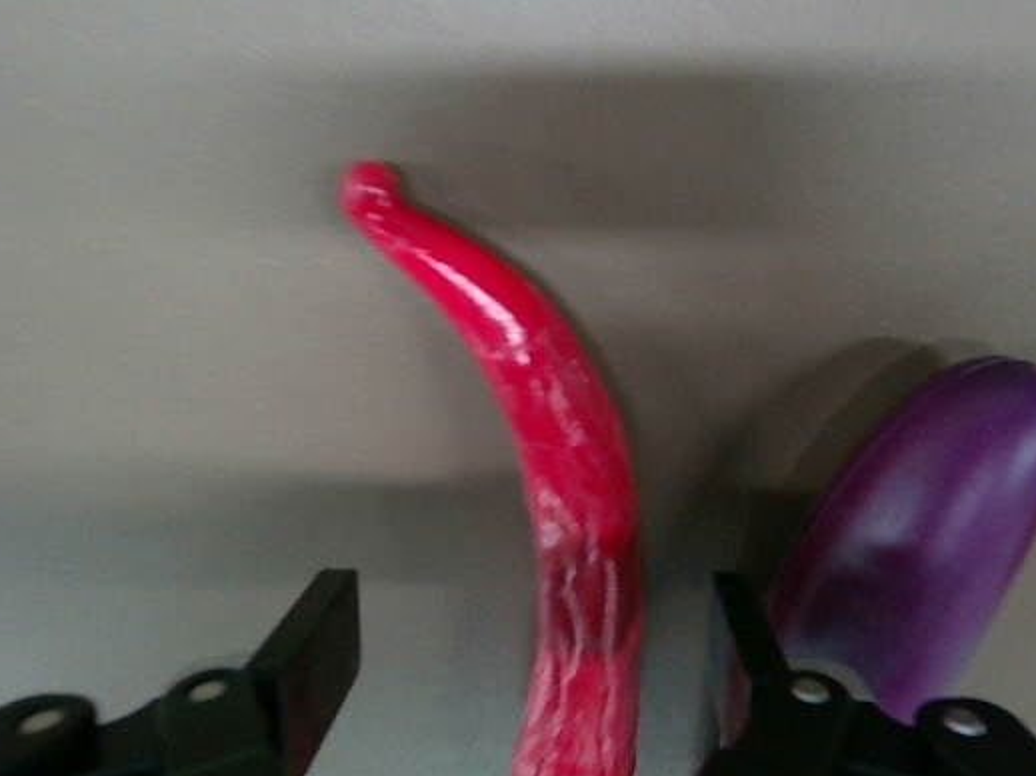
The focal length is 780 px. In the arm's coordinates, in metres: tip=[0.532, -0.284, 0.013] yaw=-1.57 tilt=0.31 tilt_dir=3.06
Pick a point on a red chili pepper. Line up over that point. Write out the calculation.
Red chili pepper: at (579, 481)
Spot straight below the gripper: (534, 599)
Offset right in the picture ~ 0.010 m
Offset up in the picture ~ 0.028 m
Picture right, in the arm's axes = (cos(yaw), sin(yaw)) = (cos(-1.57), sin(-1.57)) = (0.001, -1.000)
Picture up, in the arm's axes = (-sin(yaw), cos(yaw)) = (1.000, 0.001)
Move = offset right * picture right + offset up * picture up = 0.010 * (0.001, -1.000) + 0.028 * (1.000, 0.001) = (0.028, -0.010) m
New position = tip + move = (0.532, -0.284) + (0.028, -0.010) = (0.560, -0.294) m
Distance to move = sqrt(0.028**2 + (-0.010)**2) = 0.030 m
Lined up already (within 0.02 m)? 0.030 >= 0.02, so no
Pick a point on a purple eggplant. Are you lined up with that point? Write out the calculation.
Purple eggplant: at (893, 583)
Spot straight below the gripper: (534, 599)
Offset right in the picture ~ 0.070 m
Offset up in the picture ~ 0.014 m
Picture right, in the arm's axes = (cos(yaw), sin(yaw)) = (cos(-1.57), sin(-1.57)) = (0.001, -1.000)
Picture up, in the arm's axes = (-sin(yaw), cos(yaw)) = (1.000, 0.001)
Move = offset right * picture right + offset up * picture up = 0.070 * (0.001, -1.000) + 0.014 * (1.000, 0.001) = (0.014, -0.070) m
New position = tip + move = (0.532, -0.284) + (0.014, -0.070) = (0.546, -0.354) m
Distance to move = sqrt(0.014**2 + (-0.070)**2) = 0.071 m
Lined up (within 0.02 m)? 0.071 >= 0.02, so no
